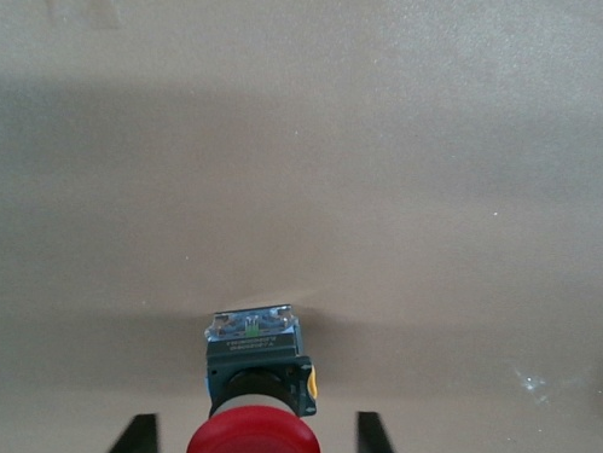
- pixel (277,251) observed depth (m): 0.188
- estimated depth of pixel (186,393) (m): 0.202
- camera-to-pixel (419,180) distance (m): 0.185
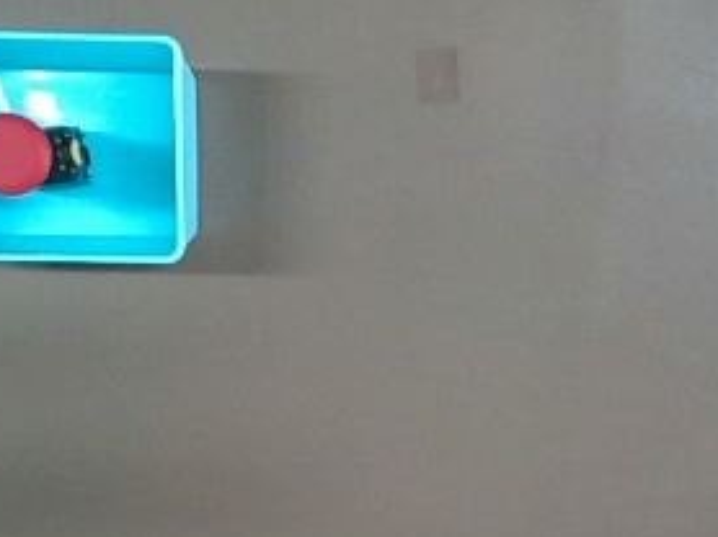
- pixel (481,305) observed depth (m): 0.568
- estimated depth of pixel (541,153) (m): 0.560
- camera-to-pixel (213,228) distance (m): 0.570
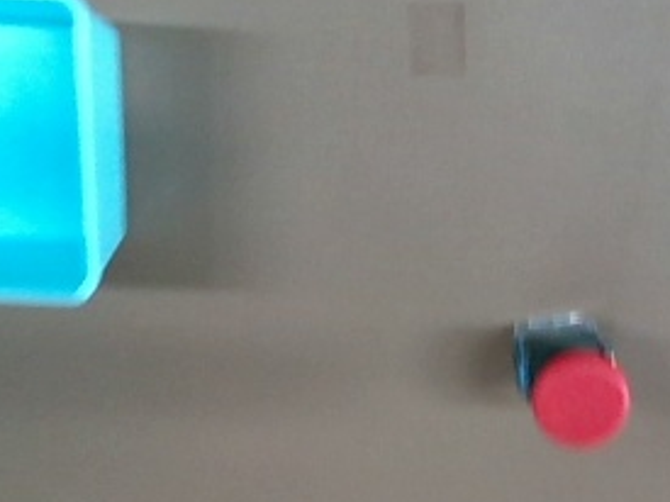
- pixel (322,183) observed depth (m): 0.419
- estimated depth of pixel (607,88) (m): 0.406
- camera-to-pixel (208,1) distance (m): 0.407
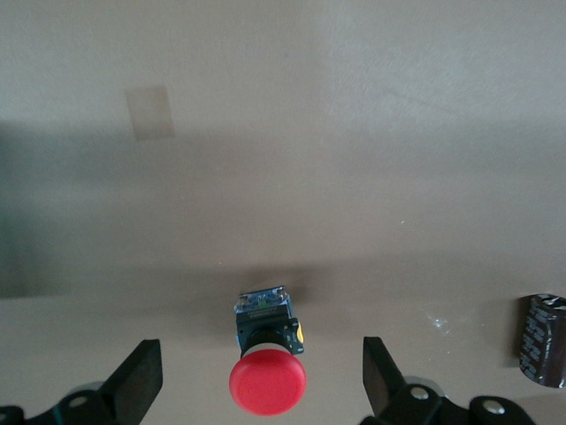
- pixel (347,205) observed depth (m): 0.225
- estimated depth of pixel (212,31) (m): 0.191
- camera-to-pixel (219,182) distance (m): 0.214
